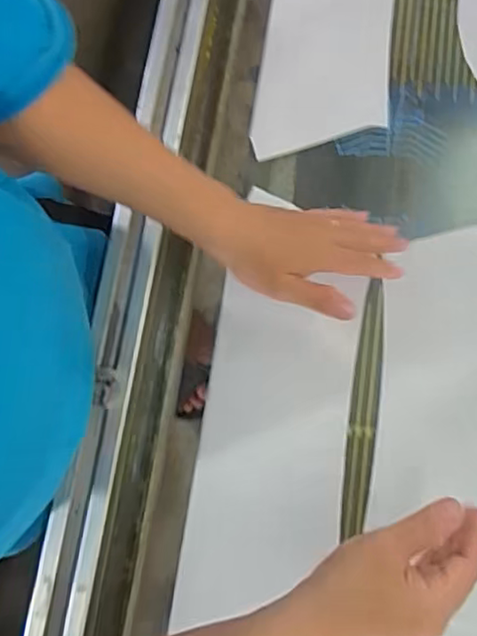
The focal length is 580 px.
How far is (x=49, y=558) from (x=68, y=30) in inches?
18.67

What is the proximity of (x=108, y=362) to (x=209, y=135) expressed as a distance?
0.257 metres

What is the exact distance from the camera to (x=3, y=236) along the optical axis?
374 mm

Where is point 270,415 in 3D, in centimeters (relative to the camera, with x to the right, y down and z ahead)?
(3.7, 8.8, 61.4)

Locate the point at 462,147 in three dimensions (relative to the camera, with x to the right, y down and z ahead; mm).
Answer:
(244, -185, 582)

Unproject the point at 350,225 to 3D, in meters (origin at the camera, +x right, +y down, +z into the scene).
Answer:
(0.106, -0.089, 0.533)

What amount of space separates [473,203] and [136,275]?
0.363 metres

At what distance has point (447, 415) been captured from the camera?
602 millimetres

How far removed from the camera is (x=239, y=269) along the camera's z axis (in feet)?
1.628

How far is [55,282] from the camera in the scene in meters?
0.446

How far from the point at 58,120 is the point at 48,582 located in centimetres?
42.3

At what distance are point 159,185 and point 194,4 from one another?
267 millimetres

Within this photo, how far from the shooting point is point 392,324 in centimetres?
61.8

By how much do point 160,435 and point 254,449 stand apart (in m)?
0.095

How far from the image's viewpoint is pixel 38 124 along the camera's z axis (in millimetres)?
414

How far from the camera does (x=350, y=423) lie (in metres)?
0.597

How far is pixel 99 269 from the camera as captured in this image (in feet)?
2.098

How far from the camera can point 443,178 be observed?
587mm
